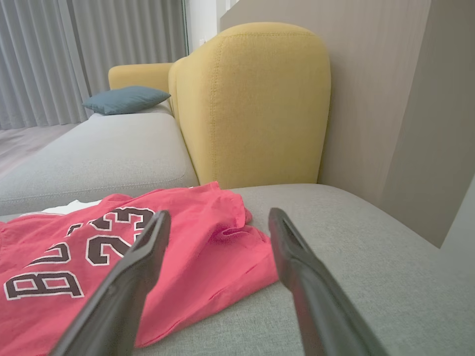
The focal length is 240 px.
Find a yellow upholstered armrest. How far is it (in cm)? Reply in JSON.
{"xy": [133, 74], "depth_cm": 253.1}
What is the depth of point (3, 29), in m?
2.791
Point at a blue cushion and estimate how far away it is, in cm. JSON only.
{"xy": [130, 99], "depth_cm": 158.9}
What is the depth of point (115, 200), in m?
0.364
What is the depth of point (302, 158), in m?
0.604
